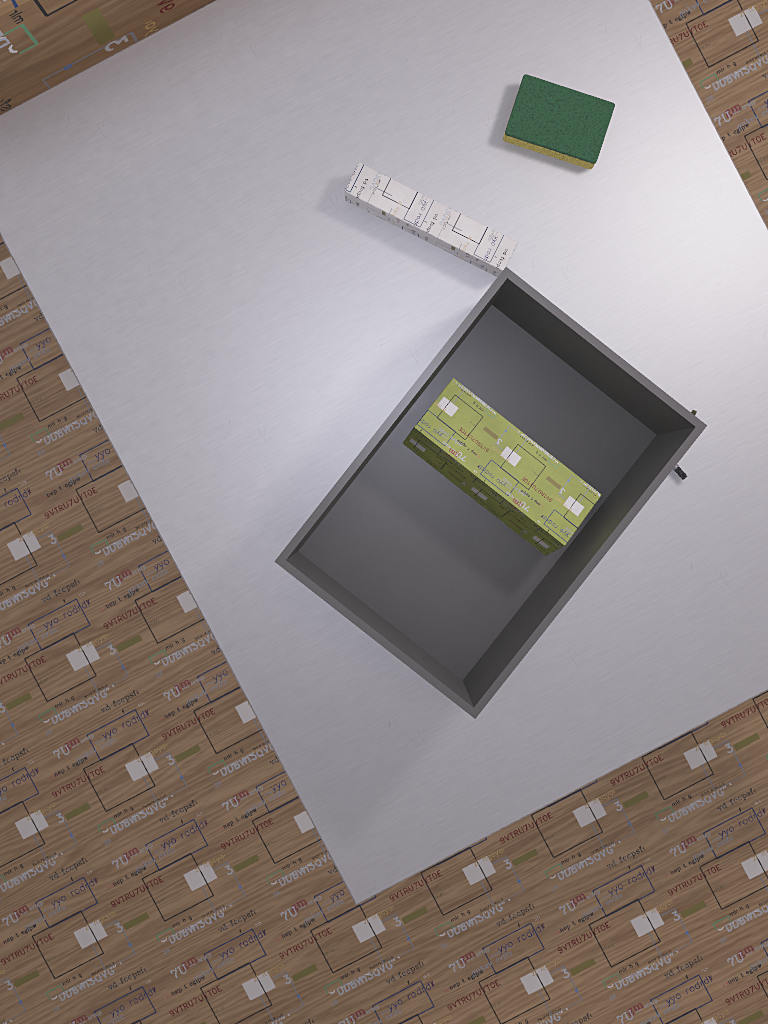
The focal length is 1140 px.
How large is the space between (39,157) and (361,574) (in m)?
0.61

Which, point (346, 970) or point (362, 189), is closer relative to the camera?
point (362, 189)

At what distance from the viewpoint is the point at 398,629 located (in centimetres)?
133.2

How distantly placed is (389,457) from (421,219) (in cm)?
27.1

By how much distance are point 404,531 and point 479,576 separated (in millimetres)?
102

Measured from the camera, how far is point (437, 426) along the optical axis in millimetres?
1245

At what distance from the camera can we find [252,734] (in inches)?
79.33

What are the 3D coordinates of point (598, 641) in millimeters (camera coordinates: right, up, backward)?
(250, -151, -1335)

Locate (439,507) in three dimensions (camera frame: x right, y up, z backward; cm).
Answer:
(6.4, 0.5, -132.9)

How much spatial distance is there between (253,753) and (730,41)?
149.6 cm

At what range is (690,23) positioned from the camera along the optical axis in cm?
199.0

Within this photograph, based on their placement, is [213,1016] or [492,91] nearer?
[492,91]

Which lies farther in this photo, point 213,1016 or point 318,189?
point 213,1016

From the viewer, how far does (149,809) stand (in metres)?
2.02

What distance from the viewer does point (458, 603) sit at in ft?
4.37

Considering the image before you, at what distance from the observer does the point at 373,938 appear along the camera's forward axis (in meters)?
2.02

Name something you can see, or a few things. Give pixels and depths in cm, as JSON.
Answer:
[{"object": "box", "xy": [502, 468], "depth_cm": 124.8}]

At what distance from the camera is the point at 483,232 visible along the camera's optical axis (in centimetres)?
128.3
